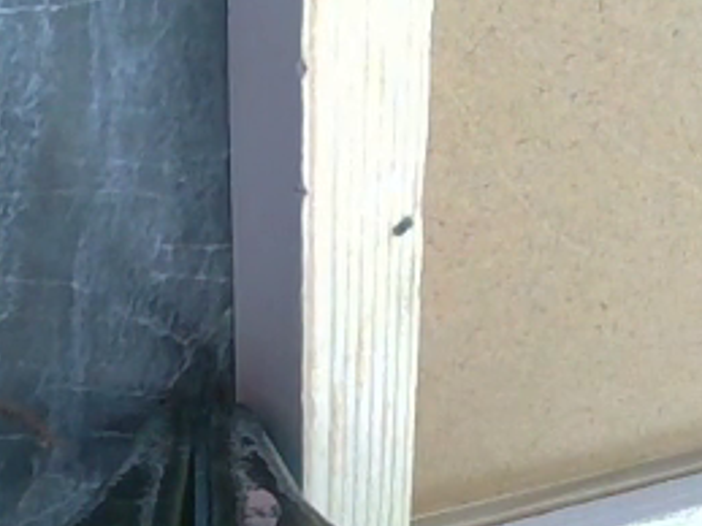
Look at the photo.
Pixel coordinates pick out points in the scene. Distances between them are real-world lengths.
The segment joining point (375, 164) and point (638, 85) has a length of 4.8cm.
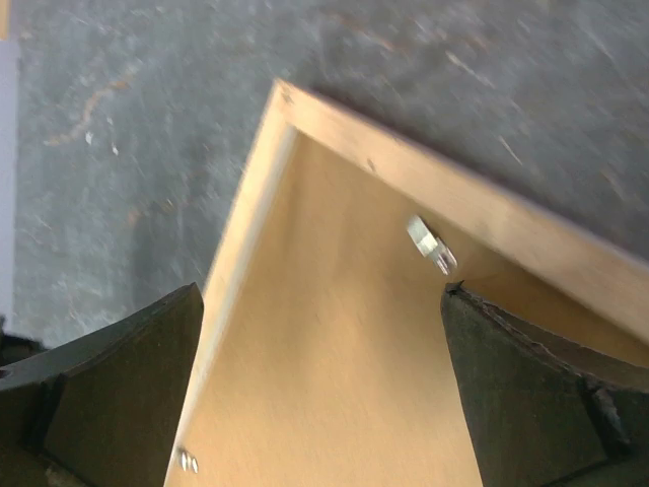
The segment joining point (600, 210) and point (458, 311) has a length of 5.5cm.
